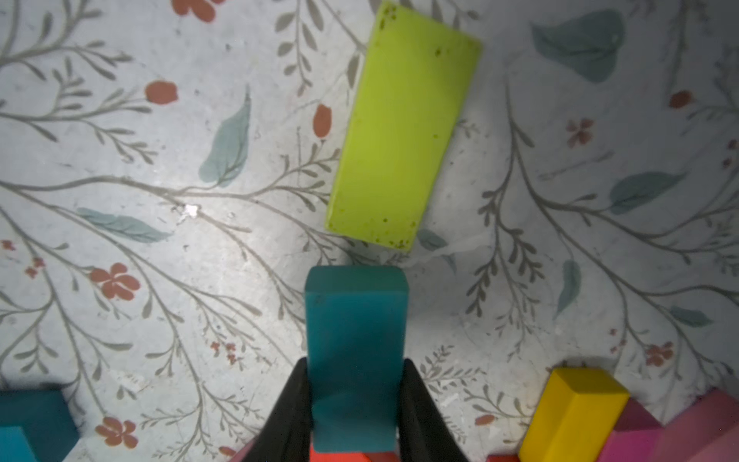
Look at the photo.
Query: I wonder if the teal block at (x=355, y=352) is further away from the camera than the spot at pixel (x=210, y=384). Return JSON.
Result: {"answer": false}
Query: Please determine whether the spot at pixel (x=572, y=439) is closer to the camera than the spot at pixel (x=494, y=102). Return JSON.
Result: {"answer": false}
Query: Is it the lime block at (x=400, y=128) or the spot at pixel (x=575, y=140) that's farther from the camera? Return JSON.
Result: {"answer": "spot at pixel (x=575, y=140)"}
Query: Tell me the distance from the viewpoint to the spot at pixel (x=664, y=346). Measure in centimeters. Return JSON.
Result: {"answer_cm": 13.2}
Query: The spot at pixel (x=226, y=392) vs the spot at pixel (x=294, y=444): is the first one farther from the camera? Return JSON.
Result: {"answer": true}
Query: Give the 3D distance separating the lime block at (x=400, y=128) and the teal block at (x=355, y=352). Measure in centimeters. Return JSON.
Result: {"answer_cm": 6.2}
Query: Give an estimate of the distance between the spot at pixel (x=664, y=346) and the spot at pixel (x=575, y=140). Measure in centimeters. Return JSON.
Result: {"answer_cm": 12.1}
